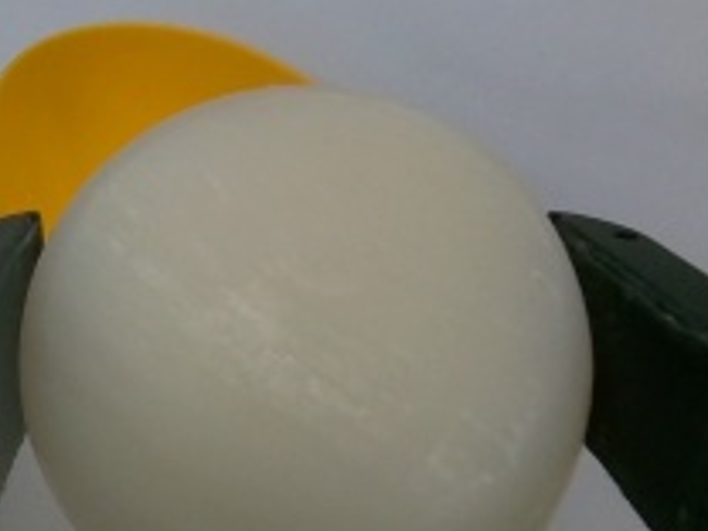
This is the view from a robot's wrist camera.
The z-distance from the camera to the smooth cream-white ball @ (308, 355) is 0.07m.
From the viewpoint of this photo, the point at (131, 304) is 0.07m away.
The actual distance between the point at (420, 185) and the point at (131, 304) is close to 0.03m.
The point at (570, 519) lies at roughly 0.18m from the camera.
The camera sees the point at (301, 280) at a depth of 0.08m.
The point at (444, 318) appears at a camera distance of 0.08m.
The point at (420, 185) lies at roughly 0.08m from the camera.
